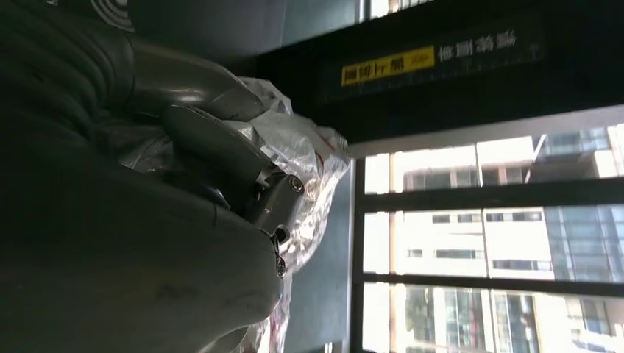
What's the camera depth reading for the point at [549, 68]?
22.2 cm.
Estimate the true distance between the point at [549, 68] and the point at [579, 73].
1.8 cm.
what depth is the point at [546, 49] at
22.4 cm.
